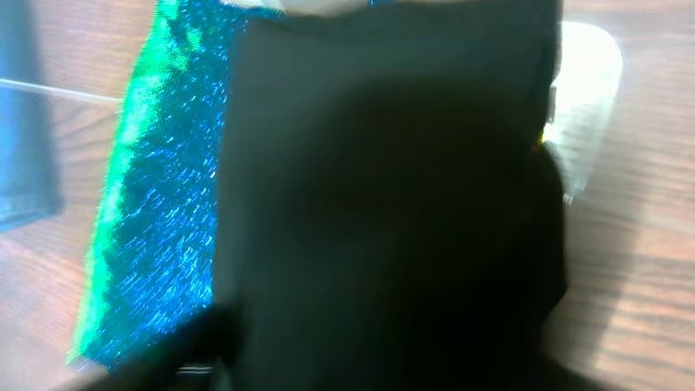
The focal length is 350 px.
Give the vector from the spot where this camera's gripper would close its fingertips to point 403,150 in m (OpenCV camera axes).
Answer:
(0.023, -0.052, 0.044)

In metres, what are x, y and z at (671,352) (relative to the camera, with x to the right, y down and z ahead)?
(0.145, 0.070, 0.155)

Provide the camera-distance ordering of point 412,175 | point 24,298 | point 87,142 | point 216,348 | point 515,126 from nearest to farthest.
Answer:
point 216,348 < point 412,175 < point 515,126 < point 87,142 < point 24,298

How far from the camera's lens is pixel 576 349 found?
6.56 inches

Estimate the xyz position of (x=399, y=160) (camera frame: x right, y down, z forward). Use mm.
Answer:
(21, -13, 137)

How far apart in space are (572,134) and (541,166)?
25 mm

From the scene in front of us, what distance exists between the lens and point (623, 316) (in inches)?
6.32

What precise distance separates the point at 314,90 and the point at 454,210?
7.5 cm

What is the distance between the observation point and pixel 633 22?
0.159 metres

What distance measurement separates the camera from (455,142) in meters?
0.146

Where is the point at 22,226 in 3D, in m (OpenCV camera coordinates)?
(-0.267, 0.027, 0.289)

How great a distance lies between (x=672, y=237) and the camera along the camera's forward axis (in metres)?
0.155

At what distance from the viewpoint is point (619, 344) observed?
161mm

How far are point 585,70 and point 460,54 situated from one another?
0.061m

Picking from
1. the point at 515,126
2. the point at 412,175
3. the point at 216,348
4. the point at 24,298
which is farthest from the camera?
the point at 24,298

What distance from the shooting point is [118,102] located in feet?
0.839

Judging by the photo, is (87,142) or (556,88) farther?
(87,142)

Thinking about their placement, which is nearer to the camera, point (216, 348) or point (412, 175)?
point (216, 348)

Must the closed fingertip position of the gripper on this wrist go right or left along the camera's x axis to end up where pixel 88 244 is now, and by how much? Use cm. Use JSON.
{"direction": "left", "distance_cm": 19.4}

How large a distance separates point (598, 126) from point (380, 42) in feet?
0.358

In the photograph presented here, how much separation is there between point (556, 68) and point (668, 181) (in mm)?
70

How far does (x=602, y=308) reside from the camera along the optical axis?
0.163m

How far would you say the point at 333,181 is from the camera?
127 millimetres

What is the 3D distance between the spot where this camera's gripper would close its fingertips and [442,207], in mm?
63

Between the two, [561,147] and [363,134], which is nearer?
[363,134]

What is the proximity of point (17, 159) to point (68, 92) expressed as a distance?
63 millimetres

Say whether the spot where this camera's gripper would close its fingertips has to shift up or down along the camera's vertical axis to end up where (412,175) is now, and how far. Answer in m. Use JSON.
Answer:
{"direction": "up", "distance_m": 0.042}
